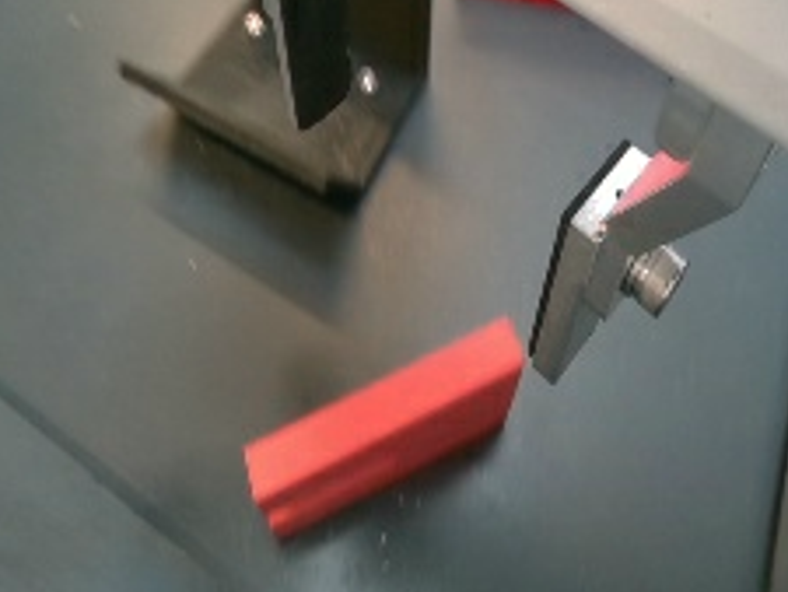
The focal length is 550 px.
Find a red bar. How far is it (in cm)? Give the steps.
Pixel: (453, 397)
Edge pixels: (253, 498), (519, 365)
Size in the image = sqrt((519 - 253)**2 + (498 - 365)**2) = 297 px
Real size ~ 9.8 cm
Depth = focal length * real size / size in the image = 550 * 9.8 / 297 = 18.1 cm
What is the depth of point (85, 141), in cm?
29.4
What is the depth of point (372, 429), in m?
0.187
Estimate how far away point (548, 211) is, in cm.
27.4
